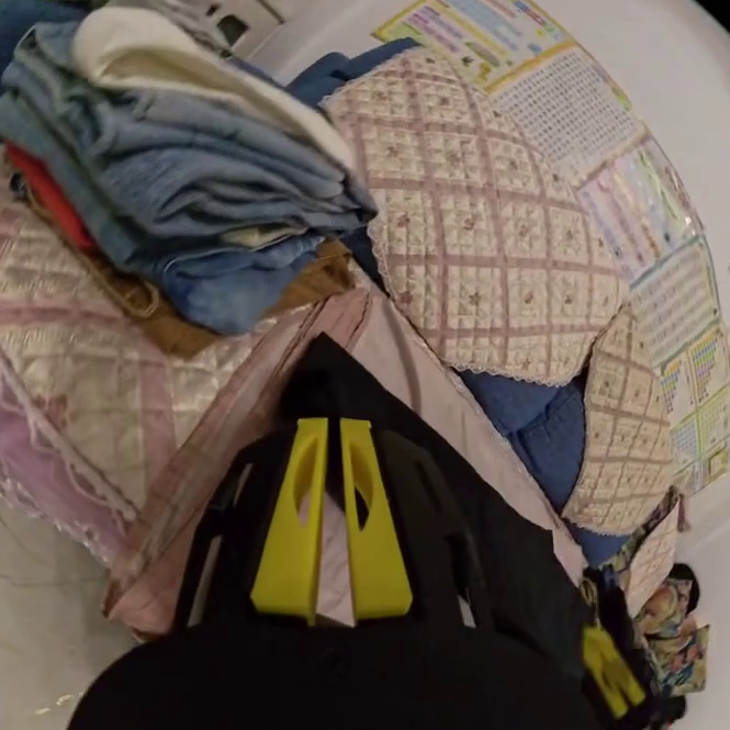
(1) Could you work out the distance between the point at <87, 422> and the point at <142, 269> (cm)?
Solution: around 14.9cm
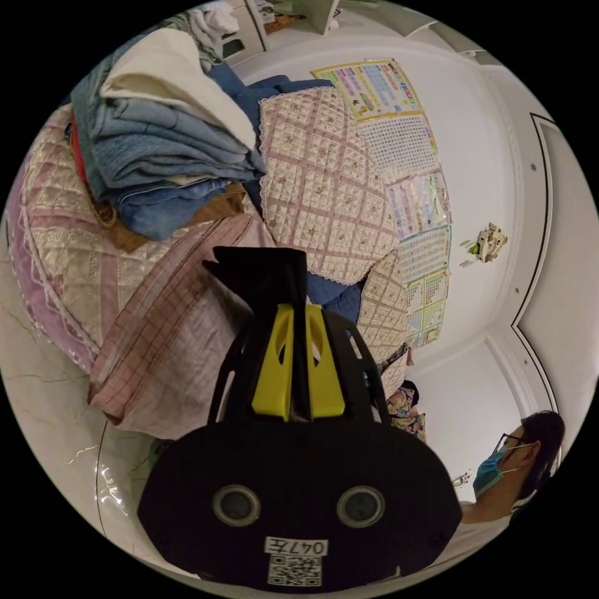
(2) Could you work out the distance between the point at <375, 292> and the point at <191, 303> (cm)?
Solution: around 144.0cm
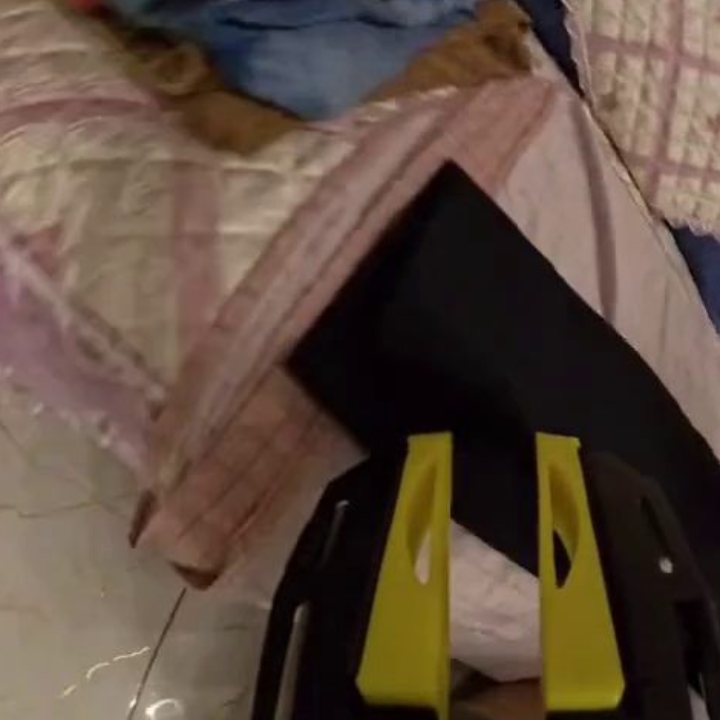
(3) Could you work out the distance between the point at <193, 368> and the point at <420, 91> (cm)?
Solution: around 36.8cm
